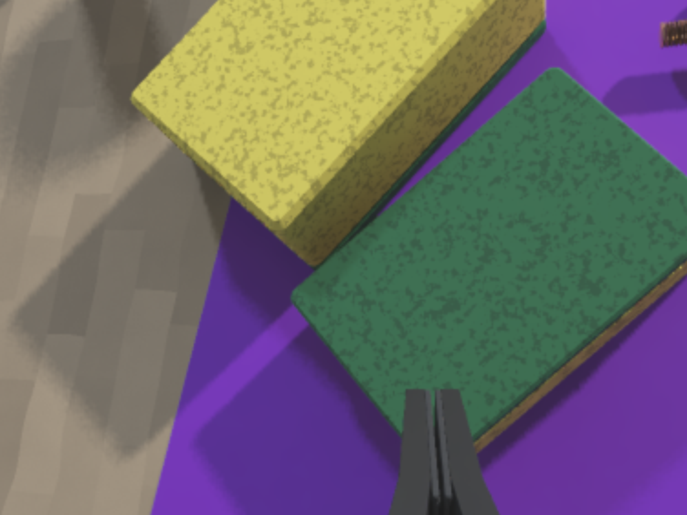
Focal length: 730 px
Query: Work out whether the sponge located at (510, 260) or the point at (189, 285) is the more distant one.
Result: The point at (189, 285).
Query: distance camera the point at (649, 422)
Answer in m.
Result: About 0.197 metres.
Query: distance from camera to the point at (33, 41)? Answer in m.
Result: About 0.312 metres.
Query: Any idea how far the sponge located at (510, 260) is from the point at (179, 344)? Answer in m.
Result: About 0.116 metres.
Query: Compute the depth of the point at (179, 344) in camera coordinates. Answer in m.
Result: About 0.247 metres.
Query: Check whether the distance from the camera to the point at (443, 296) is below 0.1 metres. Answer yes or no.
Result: No.
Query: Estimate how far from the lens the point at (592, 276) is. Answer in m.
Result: About 0.189 metres.
